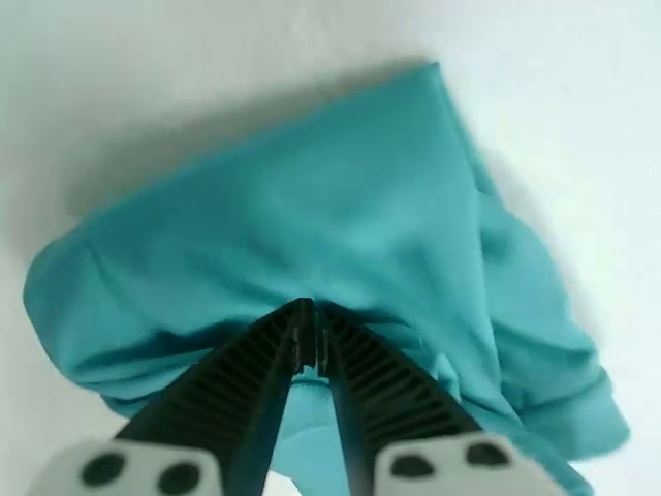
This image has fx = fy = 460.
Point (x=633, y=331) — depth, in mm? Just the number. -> 188
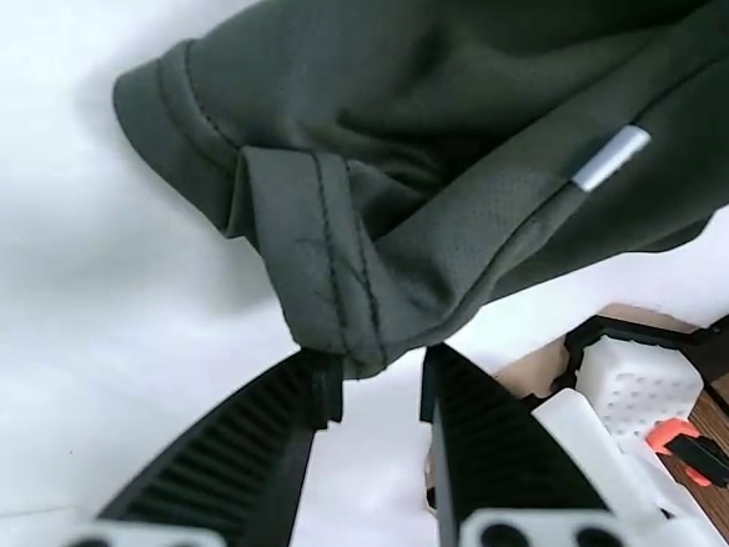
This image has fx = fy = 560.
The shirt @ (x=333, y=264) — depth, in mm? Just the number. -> 117
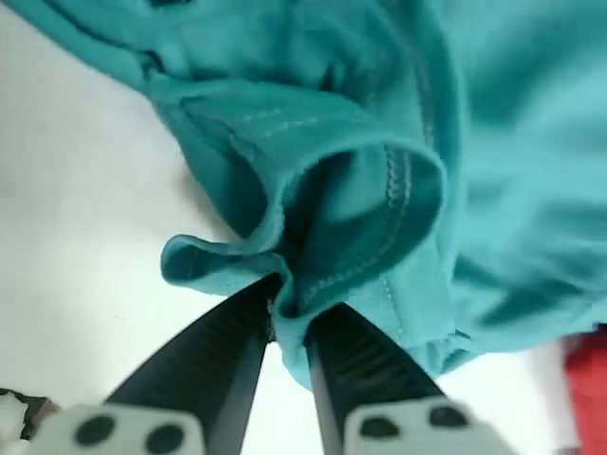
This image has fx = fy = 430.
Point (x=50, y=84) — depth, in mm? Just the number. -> 129
